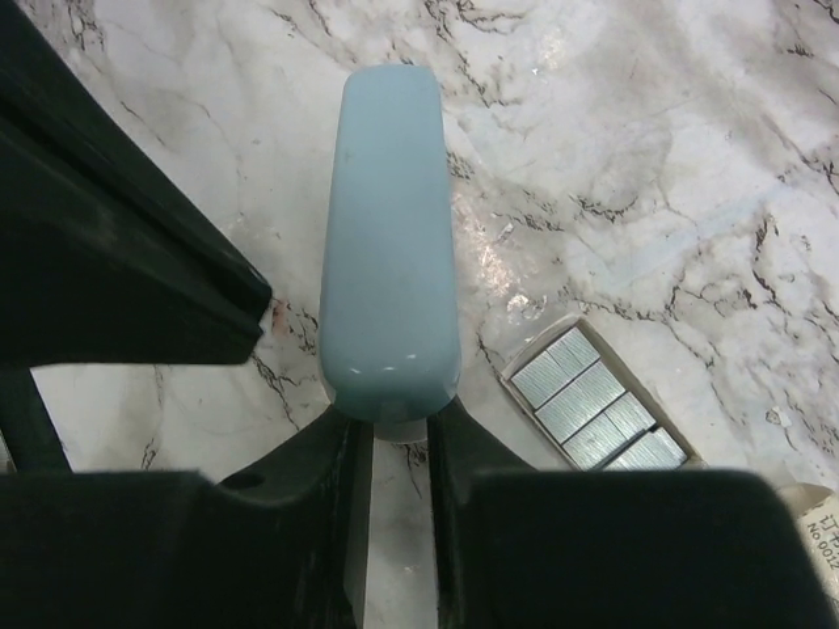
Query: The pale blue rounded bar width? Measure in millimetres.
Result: 27
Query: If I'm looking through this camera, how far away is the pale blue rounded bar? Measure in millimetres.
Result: 96
